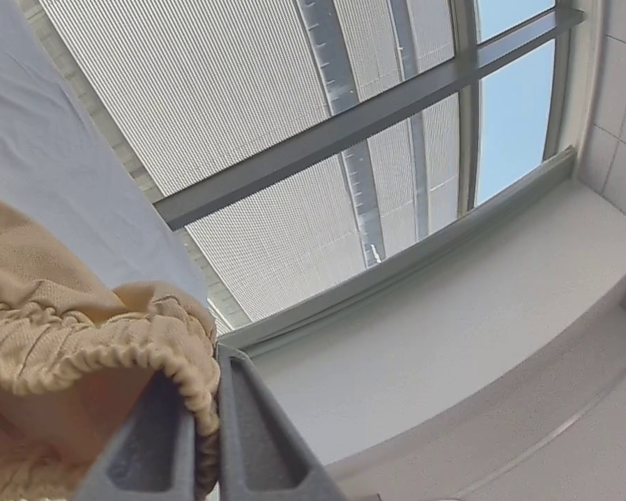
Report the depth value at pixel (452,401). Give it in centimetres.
About 194.0 cm.
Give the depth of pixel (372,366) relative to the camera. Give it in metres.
About 2.104 m.
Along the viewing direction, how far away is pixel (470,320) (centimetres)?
About 214.9 cm.
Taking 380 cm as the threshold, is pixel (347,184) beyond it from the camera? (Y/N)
N.
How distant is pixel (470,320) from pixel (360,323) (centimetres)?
About 63.5 cm.
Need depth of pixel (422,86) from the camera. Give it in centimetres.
About 161.9 cm.
